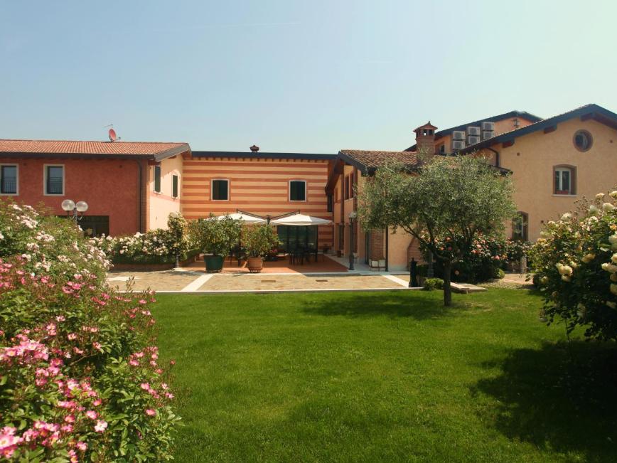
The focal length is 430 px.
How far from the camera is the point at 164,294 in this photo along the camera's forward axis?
12.0 m

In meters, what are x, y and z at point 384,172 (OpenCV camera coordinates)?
(1.94, -1.51, 10.94)

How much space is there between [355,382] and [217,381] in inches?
65.2

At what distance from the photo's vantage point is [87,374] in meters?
2.80

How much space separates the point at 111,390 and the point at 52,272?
431 cm

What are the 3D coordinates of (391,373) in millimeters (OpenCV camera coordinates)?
(1062, 1809, 5458)

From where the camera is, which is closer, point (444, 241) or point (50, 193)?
point (444, 241)

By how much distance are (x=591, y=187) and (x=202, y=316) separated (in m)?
19.1

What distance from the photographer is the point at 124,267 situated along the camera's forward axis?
18.4 metres

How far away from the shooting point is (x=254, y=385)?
16.5ft

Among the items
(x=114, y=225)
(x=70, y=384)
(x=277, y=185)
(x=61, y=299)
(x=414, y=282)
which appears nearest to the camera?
(x=70, y=384)

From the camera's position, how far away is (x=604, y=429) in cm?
396

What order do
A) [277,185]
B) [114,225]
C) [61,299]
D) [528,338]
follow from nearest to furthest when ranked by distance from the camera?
[61,299], [528,338], [114,225], [277,185]

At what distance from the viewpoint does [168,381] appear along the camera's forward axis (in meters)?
3.52

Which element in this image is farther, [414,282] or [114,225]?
[114,225]

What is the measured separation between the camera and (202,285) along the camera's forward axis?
13812mm

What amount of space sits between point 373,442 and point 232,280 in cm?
1187

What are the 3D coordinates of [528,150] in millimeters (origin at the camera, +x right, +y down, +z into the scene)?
(9936, -3655, 19129)

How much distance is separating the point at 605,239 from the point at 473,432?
245 centimetres

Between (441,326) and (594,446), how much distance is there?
4.18 metres

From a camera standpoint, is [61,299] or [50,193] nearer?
[61,299]

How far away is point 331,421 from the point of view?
13.7 feet

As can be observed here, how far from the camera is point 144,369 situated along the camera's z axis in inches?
124
